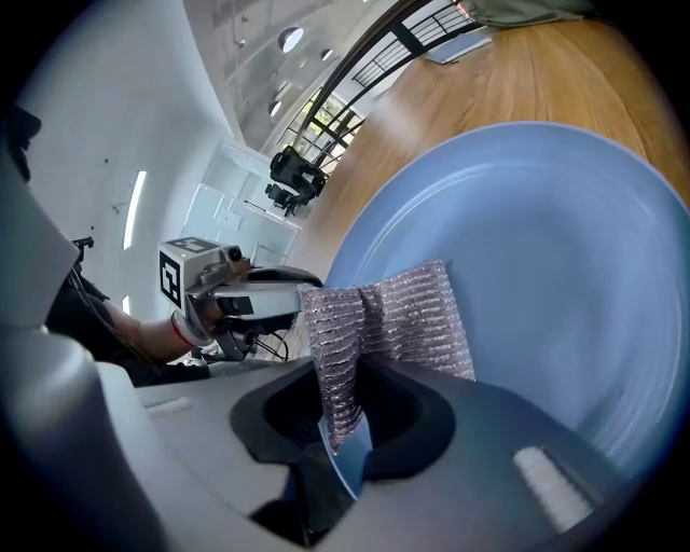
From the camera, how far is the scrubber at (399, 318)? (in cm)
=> 11.1 centimetres
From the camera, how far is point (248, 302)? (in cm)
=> 13.5 centimetres
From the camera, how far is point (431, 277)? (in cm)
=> 11.0 centimetres
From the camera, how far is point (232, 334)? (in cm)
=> 16.0 centimetres
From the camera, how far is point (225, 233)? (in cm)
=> 272.2 centimetres
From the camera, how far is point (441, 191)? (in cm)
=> 11.2 centimetres
